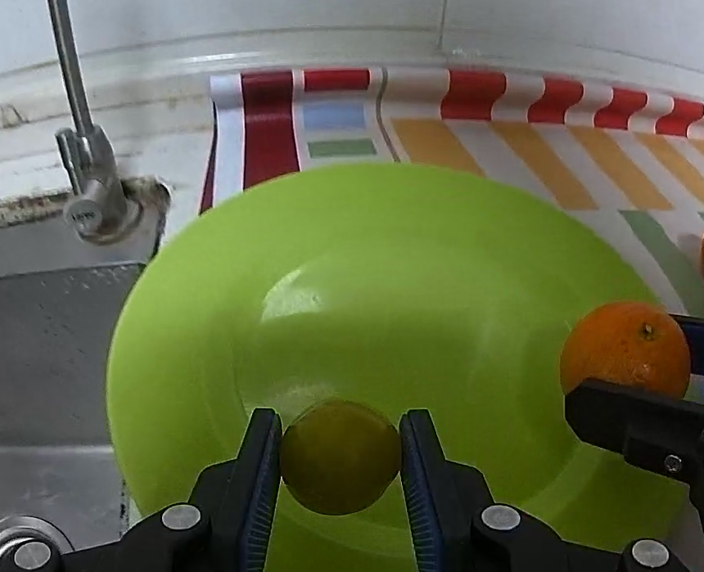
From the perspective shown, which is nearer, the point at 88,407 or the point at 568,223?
the point at 568,223

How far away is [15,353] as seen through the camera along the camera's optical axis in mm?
274

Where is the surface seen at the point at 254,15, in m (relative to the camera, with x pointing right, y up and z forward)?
(-0.062, 0.176, 0.288)

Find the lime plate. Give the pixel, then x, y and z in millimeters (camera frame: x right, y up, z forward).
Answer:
[427, 248], at (35, 17, 231)

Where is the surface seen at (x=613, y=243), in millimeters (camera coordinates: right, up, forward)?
(145, 24, 253)

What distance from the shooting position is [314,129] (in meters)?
0.321

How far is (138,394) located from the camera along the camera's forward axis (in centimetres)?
15.2

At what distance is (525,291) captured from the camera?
0.214m

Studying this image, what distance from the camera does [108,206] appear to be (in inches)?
9.72

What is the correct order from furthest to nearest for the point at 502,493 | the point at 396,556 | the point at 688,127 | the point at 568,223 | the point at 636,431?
the point at 688,127, the point at 568,223, the point at 502,493, the point at 396,556, the point at 636,431

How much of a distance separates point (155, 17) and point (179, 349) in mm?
232

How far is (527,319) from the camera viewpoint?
203 millimetres

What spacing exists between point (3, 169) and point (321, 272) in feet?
0.847

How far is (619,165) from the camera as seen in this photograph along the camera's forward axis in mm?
319

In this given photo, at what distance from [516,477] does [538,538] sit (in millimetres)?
89

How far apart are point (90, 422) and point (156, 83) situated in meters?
0.254

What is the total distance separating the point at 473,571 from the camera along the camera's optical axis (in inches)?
2.74

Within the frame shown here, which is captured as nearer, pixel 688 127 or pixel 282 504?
pixel 282 504
